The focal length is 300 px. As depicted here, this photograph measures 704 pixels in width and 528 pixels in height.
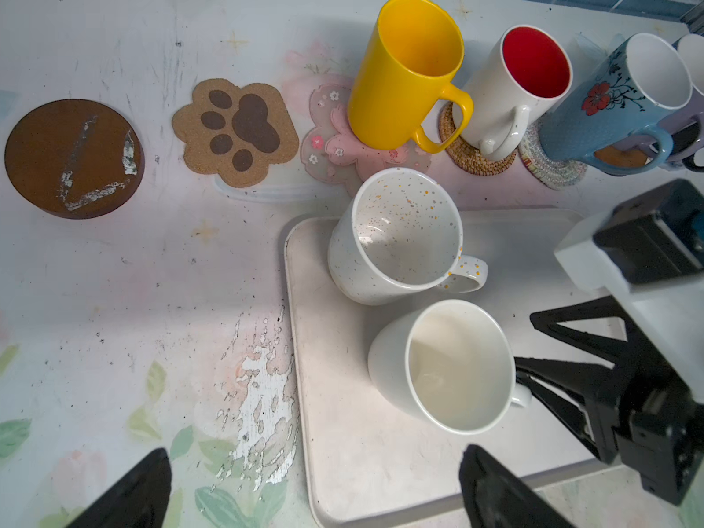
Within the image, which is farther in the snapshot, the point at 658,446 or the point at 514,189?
the point at 514,189

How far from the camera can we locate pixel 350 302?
0.295m

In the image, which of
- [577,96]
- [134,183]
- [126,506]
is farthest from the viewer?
[577,96]

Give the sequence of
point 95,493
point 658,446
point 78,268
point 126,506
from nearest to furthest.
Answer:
point 126,506, point 658,446, point 95,493, point 78,268

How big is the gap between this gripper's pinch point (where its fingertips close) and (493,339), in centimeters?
18.6

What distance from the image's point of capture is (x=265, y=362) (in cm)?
25.8

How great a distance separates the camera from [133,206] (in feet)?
0.839

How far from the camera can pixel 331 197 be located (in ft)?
1.045

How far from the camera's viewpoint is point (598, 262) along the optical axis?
0.158 m

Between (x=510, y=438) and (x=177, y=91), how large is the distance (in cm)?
47.6

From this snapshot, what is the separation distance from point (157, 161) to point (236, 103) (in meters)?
0.101

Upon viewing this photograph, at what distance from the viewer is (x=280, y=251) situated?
0.288 m

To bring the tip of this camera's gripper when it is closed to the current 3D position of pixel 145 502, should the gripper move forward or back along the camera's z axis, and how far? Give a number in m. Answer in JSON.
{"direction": "back", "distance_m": 0.023}

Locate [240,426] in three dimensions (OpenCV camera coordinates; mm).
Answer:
(-97, 131, 240)

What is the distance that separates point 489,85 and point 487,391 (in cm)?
28.0

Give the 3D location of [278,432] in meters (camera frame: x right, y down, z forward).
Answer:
(-0.065, 0.139, 0.248)

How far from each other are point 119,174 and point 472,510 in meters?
0.331

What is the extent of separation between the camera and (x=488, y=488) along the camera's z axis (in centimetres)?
8.0

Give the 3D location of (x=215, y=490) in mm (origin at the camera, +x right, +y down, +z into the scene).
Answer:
(-112, 174, 222)

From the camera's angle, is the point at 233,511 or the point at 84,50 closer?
the point at 233,511

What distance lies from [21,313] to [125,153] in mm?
153

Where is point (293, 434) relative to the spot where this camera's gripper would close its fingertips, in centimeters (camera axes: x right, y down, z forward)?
(-4.1, 8.7, 15.9)

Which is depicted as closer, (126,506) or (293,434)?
(126,506)

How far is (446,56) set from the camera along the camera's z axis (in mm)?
293

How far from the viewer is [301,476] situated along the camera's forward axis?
245mm

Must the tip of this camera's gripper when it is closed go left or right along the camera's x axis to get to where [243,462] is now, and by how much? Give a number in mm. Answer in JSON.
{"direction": "left", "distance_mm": 81}

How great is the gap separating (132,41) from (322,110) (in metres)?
0.208
